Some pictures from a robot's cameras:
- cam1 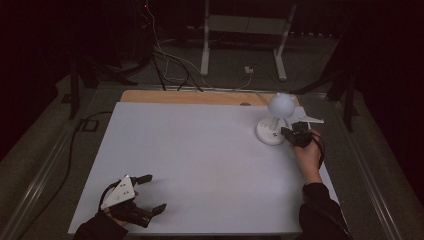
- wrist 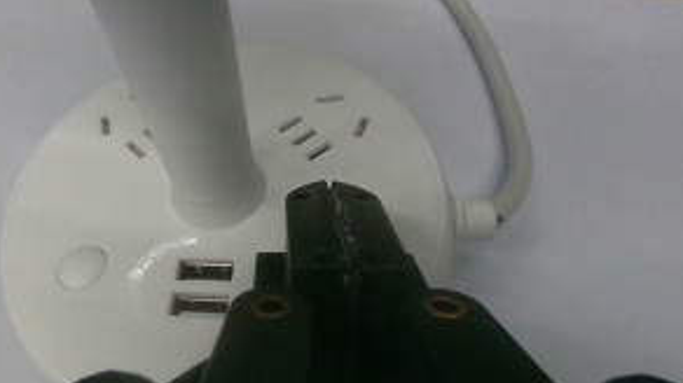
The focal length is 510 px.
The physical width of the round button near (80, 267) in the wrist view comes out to 12 mm.
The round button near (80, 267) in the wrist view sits 123 mm from the camera.
